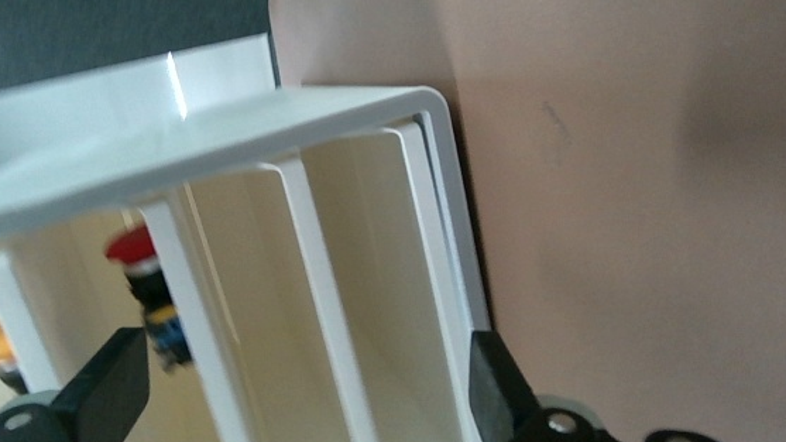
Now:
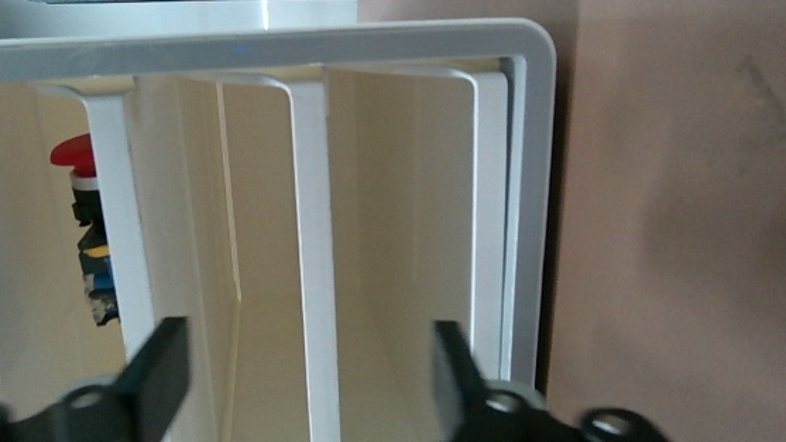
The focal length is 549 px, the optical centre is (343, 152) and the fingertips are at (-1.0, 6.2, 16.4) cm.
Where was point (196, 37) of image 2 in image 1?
[213, 150]
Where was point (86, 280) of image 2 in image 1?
[150, 340]
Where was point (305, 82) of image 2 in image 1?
[288, 161]
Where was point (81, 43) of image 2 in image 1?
[138, 169]
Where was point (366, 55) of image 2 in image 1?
[326, 133]
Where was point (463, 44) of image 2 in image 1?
[388, 111]
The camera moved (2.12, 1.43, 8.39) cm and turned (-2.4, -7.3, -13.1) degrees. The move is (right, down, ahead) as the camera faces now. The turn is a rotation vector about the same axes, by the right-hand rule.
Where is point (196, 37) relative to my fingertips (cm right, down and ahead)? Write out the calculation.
In image 1: (213, 150)
Lens distortion: small
Corrected for the turn = (213, 150) rotated by (2.4, 7.3, 13.1) degrees = (291, 106)
Shift in x = 291 - 196 = 95 px
Pixels from centre = 291 - 343 = -52 px
Depth = (focal length * move right - pixels from centre * move ahead) / shift = (549 * 2.12 - (-52) * 8.39) / 95 = (1163.88 - (-436.28)) / 95 = 1600.16 / 95 = 16.8 cm
Right of the camera = (x - centre x) * depth / focal length = (196 - 343) * 16.8 / 549 = -4.5 cm
Down from the camera = (y - centre y) * depth / focal length = (37 - 152) * 16.8 / 549 = -3.5 cm
From the fingertips = (right, down, depth) - fingertips = (-4.5, -3.5, 16.8) - (-1.0, 6.2, 16.4) = (-3.5, -9.7, 0.4) cm
Would the fingertips close on that exact spot? no
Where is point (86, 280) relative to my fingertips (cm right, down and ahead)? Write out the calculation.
In image 1: (150, 340)
Lens distortion: small
Corrected for the turn = (150, 340) rotated by (2.4, 7.3, 13.1) degrees = (194, 270)
Shift in x = 194 - 86 = 108 px
Pixels from centre = 194 - 343 = -149 px
Depth = (focal length * move right - pixels from centre * move ahead) / shift = (549 * 2.12 - (-149) * 8.39) / 108 = (1163.88 - (-1250.11)) / 108 = 2413.99 / 108 = 22.4 cm
Right of the camera = (x - centre x) * depth / focal length = (86 - 343) * 22.4 / 549 = -10.5 cm
Down from the camera = (y - centre y) * depth / focal length = (280 - 152) * 22.4 / 549 = 5.2 cm
From the fingertips = (right, down, depth) - fingertips = (-10.5, 5.2, 22.4) - (-1.0, 6.2, 16.4) = (-9.5, -1.0, 6.0) cm
Would the fingertips close on that exact spot? no
